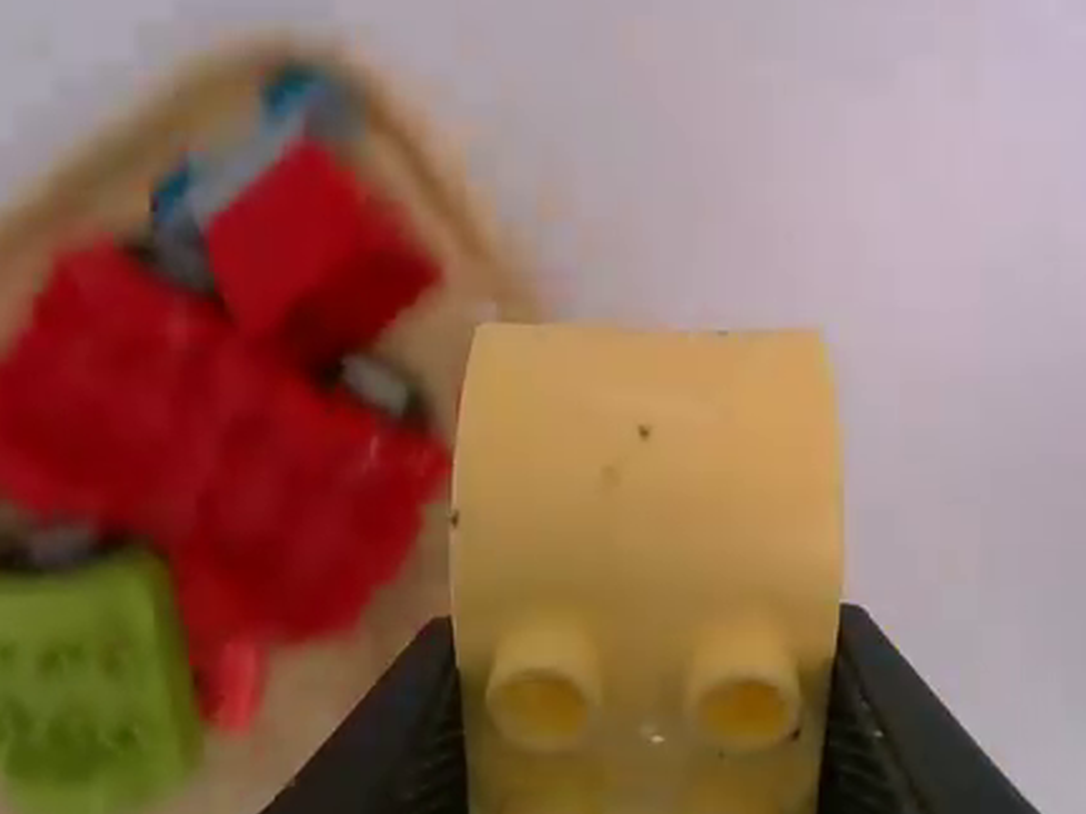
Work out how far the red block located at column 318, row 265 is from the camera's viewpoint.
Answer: ~0.192 m
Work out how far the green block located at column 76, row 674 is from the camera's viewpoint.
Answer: ~0.205 m
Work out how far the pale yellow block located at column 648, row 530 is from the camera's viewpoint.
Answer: ~0.079 m
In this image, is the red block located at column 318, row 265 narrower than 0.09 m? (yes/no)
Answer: yes
